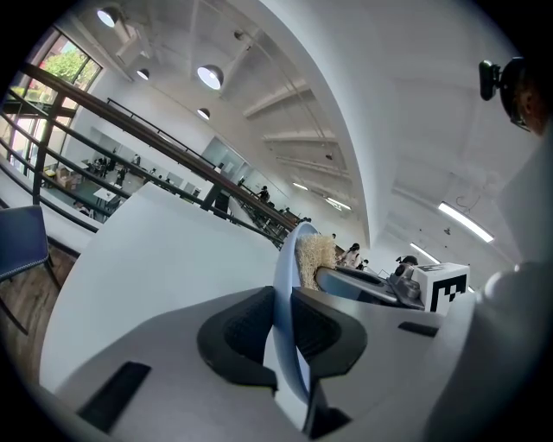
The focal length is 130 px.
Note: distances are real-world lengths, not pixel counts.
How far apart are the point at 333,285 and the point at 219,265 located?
0.432 m

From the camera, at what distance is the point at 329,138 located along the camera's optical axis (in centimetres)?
329.4

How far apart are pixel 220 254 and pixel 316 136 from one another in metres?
4.488

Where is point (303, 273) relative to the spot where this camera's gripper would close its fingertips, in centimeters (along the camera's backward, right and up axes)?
(-5.3, 2.8, -1.1)

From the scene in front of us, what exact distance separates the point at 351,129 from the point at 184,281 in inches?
72.68

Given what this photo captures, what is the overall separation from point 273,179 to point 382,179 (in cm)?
528.7

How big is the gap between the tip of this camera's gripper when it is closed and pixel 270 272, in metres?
0.608

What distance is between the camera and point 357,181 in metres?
1.898

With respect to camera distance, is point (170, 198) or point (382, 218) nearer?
point (170, 198)

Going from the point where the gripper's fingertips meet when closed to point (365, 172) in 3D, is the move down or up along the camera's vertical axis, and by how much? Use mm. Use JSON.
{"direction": "up", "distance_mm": 866}

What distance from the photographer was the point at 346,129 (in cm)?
114.0

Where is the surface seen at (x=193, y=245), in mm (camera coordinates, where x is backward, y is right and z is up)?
(-443, -312, -81)

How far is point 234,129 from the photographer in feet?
17.059

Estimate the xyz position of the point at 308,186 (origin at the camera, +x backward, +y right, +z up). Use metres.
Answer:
(-6.460, 1.642, 1.963)

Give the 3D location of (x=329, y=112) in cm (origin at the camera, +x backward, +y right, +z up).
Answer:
(-106.3, 55.8, 116.6)

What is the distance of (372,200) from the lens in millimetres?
2469

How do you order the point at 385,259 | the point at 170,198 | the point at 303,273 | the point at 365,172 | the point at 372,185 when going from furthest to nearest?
1. the point at 385,259
2. the point at 372,185
3. the point at 365,172
4. the point at 170,198
5. the point at 303,273

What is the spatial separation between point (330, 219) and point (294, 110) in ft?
15.519

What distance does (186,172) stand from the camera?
5154 mm

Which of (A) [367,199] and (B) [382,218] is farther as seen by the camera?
(B) [382,218]

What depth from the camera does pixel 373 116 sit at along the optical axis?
4.177ft

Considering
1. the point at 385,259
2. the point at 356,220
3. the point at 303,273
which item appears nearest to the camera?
the point at 303,273

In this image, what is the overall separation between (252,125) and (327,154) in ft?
15.167

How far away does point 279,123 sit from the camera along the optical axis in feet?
14.271

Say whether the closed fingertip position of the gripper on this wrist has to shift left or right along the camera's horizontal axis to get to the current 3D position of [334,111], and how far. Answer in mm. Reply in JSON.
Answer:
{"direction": "right", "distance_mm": 586}

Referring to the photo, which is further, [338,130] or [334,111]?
[338,130]

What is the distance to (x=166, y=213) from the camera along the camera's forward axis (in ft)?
1.506
